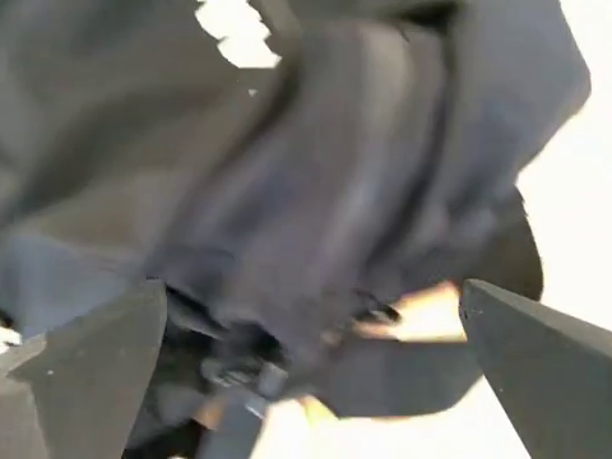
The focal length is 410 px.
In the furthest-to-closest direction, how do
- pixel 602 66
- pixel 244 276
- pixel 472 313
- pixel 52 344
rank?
pixel 602 66 > pixel 244 276 > pixel 472 313 > pixel 52 344

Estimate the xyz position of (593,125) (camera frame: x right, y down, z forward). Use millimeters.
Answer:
(192, -70, 288)

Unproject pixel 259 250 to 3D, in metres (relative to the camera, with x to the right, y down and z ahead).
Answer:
(-0.023, 0.010, 0.196)

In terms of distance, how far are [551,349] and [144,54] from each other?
261 mm

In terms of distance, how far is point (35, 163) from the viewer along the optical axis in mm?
245

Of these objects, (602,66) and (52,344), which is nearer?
(52,344)

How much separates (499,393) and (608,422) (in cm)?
2.7

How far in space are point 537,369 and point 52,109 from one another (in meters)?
0.280

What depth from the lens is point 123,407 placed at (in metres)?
0.079

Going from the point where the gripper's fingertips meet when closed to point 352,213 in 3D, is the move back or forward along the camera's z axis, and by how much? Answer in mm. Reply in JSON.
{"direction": "forward", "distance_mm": 82}

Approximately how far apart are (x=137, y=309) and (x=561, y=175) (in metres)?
0.282

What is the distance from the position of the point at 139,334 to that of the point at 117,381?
11 millimetres

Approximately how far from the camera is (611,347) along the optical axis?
0.072 metres

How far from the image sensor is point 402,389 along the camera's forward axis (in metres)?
0.234

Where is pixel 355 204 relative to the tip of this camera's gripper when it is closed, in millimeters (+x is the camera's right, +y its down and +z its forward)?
(19, -30, 82)

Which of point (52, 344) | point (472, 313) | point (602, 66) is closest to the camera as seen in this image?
point (52, 344)

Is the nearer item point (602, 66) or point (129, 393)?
point (129, 393)

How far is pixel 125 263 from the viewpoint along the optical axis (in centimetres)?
19.7

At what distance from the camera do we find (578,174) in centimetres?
27.6

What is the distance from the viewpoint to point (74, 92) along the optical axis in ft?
0.805

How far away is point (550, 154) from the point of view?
28.1cm

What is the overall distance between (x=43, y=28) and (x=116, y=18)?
1.90 inches

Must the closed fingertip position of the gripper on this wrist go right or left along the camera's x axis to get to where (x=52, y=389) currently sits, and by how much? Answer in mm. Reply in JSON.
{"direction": "left", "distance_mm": 40}

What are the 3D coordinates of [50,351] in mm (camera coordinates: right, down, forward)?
(-41, 20, 63)

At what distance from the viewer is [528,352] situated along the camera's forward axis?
84 mm

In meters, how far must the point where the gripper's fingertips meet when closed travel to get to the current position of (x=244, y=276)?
0.092

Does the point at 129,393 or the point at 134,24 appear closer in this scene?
the point at 129,393
